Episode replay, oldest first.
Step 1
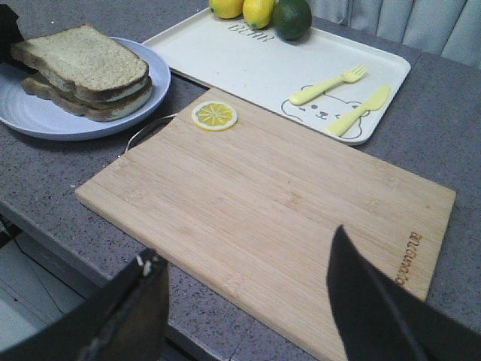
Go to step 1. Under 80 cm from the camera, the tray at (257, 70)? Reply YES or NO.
YES.

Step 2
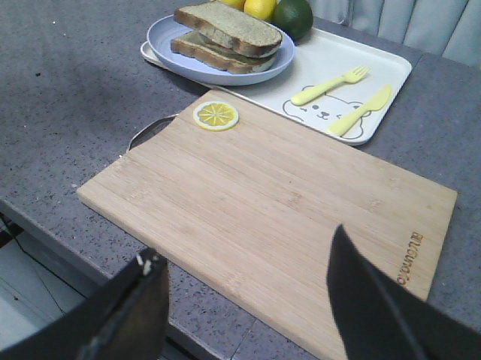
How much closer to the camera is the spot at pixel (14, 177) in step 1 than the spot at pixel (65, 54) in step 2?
18.0 cm.

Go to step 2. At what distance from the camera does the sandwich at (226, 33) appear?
51.5 cm.

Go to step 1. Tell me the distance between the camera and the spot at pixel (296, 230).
35.7 cm.

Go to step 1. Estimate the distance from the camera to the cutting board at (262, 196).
38.4 cm.

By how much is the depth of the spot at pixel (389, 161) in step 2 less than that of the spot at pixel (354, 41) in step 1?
18.7 cm.

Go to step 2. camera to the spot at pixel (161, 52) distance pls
56.4 cm.

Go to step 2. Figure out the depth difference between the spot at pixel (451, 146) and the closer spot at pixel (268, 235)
14.2 cm.

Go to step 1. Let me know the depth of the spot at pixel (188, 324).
30.5 cm.

